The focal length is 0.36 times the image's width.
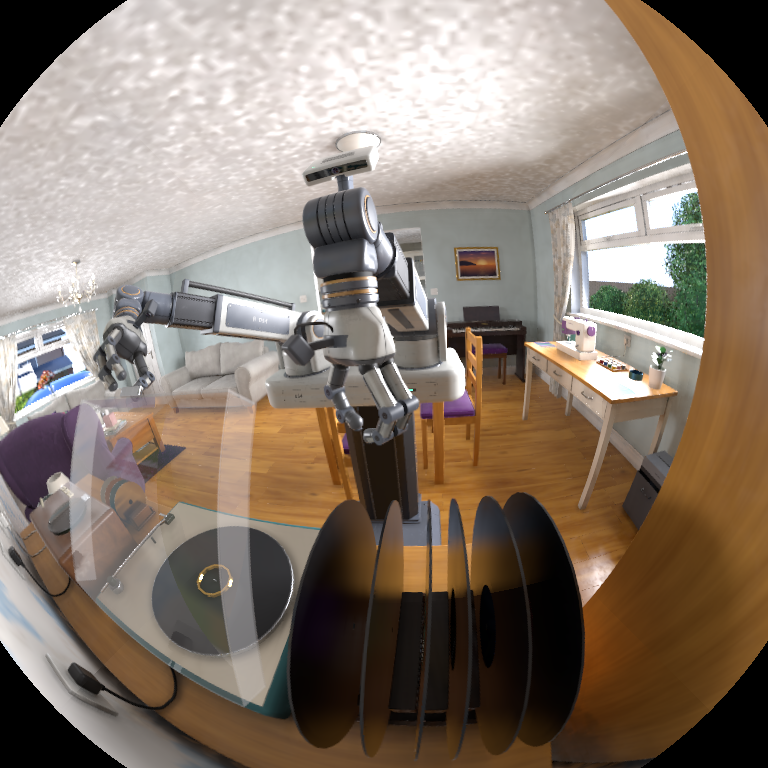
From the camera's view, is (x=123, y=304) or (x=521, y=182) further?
(x=521, y=182)

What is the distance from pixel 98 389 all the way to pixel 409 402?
5534 millimetres

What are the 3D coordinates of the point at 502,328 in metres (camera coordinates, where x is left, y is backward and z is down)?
(-1.487, -3.233, -0.696)

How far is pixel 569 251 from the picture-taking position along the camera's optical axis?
6.834ft

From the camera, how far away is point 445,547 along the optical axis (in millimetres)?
476

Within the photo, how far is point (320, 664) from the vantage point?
0.438 feet

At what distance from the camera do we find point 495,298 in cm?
338.8

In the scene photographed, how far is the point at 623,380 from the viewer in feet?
3.97

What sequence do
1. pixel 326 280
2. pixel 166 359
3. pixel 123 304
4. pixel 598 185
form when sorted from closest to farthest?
1. pixel 326 280
2. pixel 123 304
3. pixel 598 185
4. pixel 166 359

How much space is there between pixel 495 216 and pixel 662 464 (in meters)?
3.36

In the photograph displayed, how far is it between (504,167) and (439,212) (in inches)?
52.77

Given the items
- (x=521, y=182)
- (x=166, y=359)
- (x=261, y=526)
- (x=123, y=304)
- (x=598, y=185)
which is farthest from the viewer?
(x=166, y=359)

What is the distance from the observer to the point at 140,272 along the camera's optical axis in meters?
3.12

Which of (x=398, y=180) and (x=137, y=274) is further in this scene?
(x=137, y=274)

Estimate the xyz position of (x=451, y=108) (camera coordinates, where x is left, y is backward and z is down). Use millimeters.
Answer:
(-395, -1023, -1613)

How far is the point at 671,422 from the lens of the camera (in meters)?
1.10

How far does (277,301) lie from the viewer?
708 mm

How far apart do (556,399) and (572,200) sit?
2.14 m

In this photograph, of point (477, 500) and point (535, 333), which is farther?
point (535, 333)

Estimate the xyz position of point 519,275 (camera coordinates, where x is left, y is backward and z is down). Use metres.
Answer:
(-1.814, -3.232, -1.452)

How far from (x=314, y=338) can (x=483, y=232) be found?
335.2 centimetres

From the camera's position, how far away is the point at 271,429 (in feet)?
9.30

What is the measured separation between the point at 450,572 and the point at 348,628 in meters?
0.14
